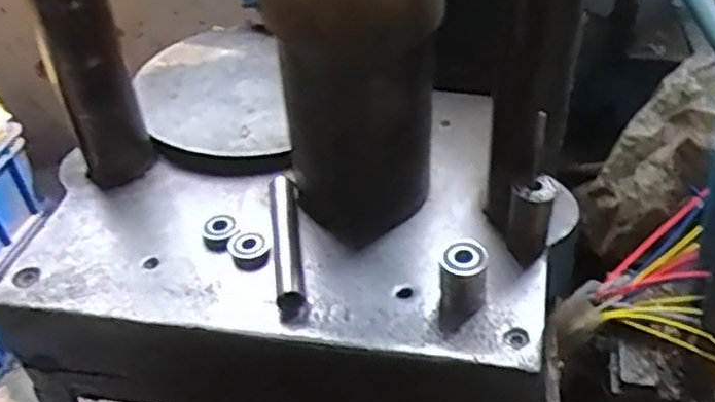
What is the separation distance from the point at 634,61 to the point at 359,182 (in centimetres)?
48.7

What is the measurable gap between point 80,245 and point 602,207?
1.721 feet

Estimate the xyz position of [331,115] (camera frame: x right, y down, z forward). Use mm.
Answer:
(-19, -71, 630)

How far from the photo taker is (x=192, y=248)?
2.240ft

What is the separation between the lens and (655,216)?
29.74 inches

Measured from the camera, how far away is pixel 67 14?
658mm

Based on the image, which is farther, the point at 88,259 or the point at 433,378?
the point at 433,378

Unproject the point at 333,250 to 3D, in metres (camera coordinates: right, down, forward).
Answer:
(-0.019, 0.044, 0.672)

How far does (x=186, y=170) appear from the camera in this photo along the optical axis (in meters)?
0.767

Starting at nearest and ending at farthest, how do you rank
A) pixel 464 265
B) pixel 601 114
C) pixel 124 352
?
pixel 464 265, pixel 124 352, pixel 601 114

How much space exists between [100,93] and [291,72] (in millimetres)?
197

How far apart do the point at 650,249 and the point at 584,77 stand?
1.038 feet

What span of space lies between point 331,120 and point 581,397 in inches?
14.68

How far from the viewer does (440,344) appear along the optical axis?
0.589 meters

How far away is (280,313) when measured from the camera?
2.039 ft

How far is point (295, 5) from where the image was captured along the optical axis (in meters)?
0.547

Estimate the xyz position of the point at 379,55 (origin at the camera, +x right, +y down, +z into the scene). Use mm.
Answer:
(19, -111, 567)

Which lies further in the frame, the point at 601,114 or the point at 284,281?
the point at 601,114

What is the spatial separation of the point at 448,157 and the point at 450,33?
17.8 cm

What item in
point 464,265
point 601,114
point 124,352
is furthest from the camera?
point 601,114

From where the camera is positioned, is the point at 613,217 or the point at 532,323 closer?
the point at 532,323

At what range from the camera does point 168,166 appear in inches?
30.34

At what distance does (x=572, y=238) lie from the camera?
27.05 inches
